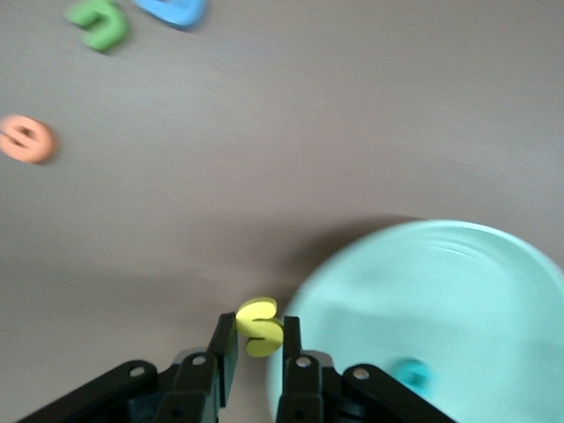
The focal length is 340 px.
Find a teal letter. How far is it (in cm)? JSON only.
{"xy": [411, 374], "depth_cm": 22.9}
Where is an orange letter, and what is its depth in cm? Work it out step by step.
Location: (27, 139)
Edges: (22, 161), (32, 119)
Size in pixels = √((32 − 22)² + (161 − 119)²) = 43 px
True size ≈ 2.6 cm
Depth = focal length × true size / size in pixels = 340 × 2.6 / 43 = 20.6 cm
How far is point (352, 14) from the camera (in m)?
0.204
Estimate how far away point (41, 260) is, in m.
0.214
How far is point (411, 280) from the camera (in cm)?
22.1
